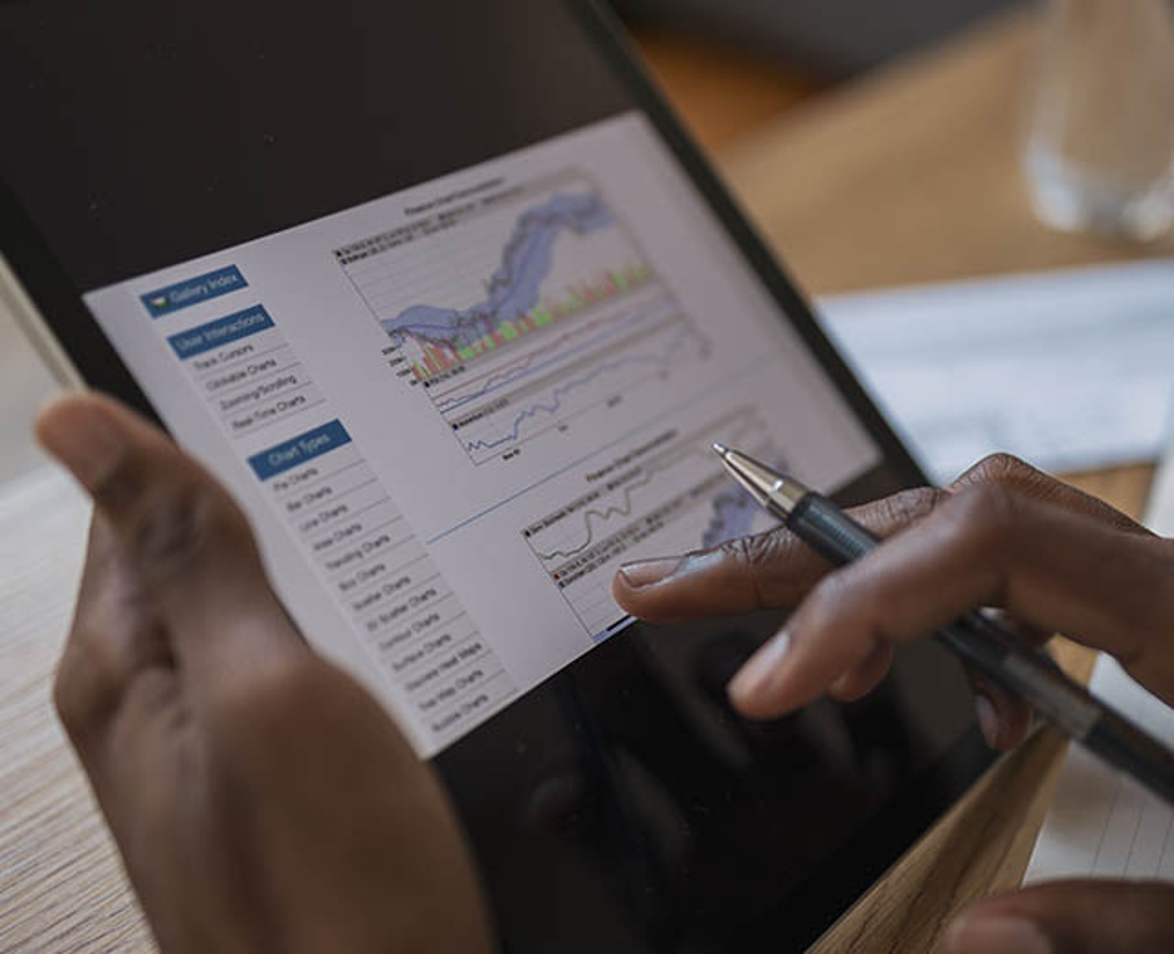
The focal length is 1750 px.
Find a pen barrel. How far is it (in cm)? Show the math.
Position in the image: (830, 531)
Edge pixels: (795, 507), (866, 553)
Size in the image = √((866 - 795)² + (553 - 507)²) = 85 px
Real size ≈ 1.9 cm
Distance = focal length × real size / size in the image = 1750 × 1.9 / 85 = 39.1 cm
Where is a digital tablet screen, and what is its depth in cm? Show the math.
Position in the image: (487, 404)
Edge pixels: (167, 421), (828, 382)
Size in the image = √((828 - 167)² + (421 - 382)²) = 662 px
Real size ≈ 16.3 cm
Distance = focal length × real size / size in the image = 1750 × 16.3 / 662 = 43.1 cm
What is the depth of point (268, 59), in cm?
43.0
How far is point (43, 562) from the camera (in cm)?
51.4
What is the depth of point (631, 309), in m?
0.483
